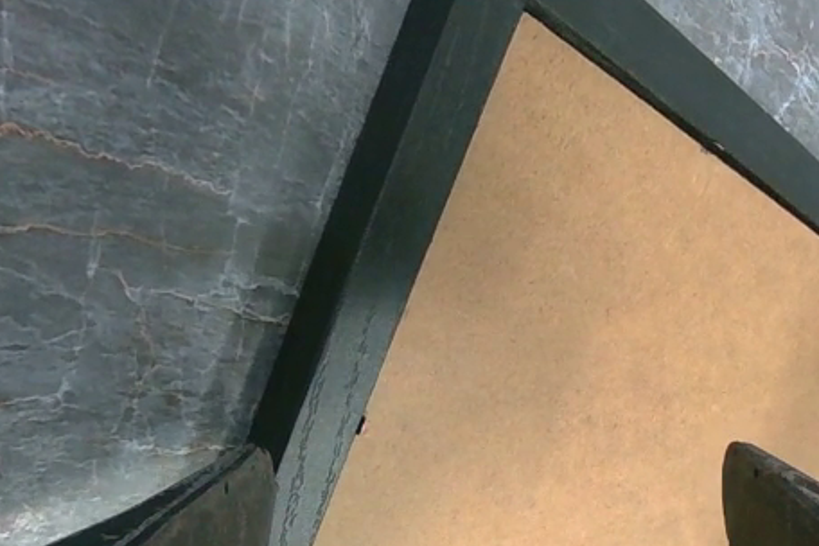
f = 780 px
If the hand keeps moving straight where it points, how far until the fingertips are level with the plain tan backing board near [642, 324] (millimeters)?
67 millimetres
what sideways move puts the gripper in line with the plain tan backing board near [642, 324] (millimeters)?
41 millimetres to the right
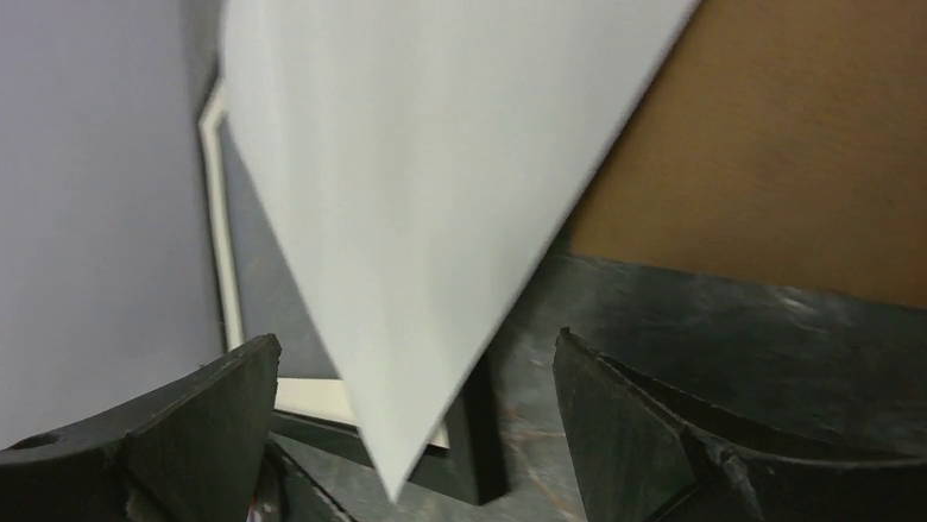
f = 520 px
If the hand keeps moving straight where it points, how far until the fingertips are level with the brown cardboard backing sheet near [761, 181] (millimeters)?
6 millimetres
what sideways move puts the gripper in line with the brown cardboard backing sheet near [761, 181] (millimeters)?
75 millimetres to the right
